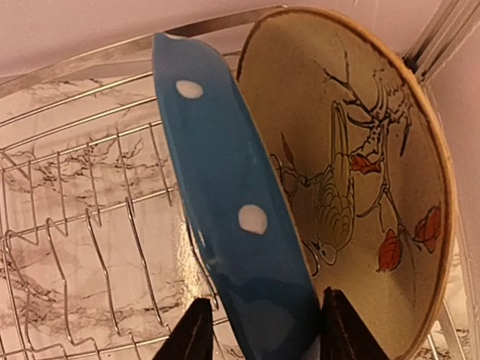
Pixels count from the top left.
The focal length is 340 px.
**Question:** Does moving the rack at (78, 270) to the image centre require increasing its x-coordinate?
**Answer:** yes

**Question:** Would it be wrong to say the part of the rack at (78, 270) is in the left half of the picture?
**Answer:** no

